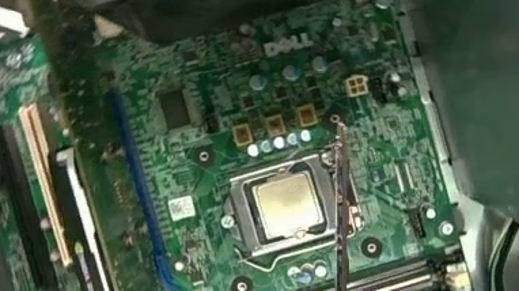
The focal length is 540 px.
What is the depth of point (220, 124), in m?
0.297
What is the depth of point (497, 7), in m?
0.191
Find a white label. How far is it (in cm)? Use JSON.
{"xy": [181, 207], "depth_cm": 29.6}
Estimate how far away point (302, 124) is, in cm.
29.1
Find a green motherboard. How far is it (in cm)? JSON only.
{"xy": [199, 139], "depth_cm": 29.6}
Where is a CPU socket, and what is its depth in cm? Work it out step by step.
Location: (283, 203)
Edge pixels: (273, 164), (294, 247)
Size in the image = √((294 - 273)² + (247 - 164)²) = 86 px
Physical size ≈ 4.7 cm
Depth = focal length × physical size / size in the image = 540 × 4.7 / 86 = 29.5 cm
